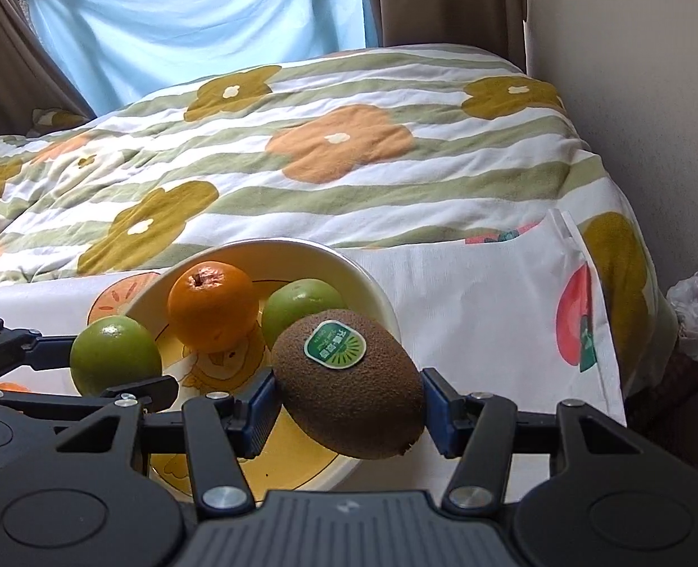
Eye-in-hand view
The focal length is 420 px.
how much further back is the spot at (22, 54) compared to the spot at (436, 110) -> 272 mm.
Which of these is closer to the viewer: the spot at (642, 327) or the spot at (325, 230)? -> The spot at (642, 327).
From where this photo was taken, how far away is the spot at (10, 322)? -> 337 mm.
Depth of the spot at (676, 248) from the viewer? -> 636 mm.
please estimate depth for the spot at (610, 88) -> 746 mm.
